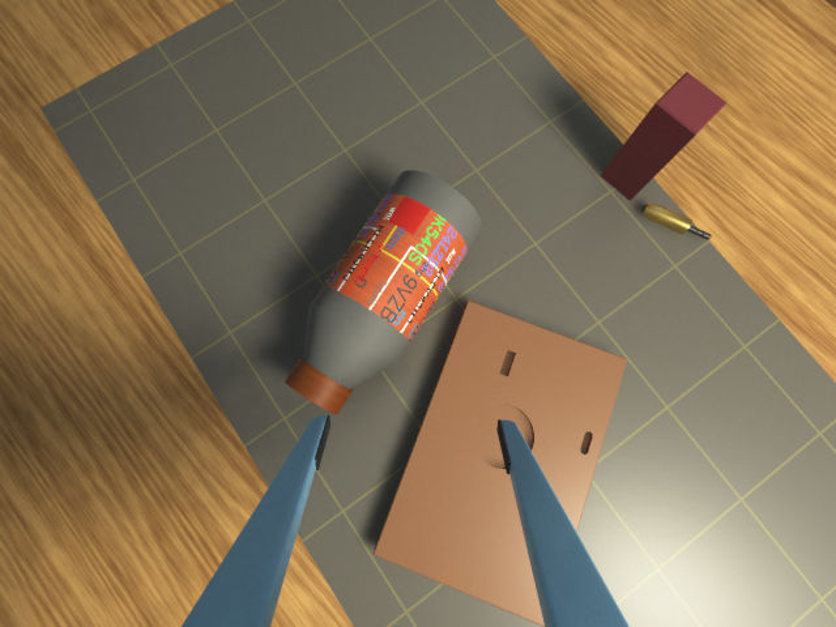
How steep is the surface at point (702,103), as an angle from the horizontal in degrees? 0
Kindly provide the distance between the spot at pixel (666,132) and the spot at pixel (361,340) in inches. 6.8
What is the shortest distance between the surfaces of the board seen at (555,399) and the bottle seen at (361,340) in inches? 0.6
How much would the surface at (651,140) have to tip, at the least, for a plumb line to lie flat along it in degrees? 0
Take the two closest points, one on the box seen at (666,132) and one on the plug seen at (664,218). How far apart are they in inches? 0.3
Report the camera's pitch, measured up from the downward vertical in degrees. 12
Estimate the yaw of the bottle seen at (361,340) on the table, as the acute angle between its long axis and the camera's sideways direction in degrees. 58
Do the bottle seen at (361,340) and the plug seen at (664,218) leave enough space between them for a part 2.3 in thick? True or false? true
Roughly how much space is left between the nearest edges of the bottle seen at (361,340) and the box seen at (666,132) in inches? 3.4
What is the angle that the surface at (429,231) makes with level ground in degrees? 19
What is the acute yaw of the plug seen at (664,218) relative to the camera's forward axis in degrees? 62
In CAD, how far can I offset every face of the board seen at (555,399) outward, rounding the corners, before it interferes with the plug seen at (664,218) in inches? 3.3
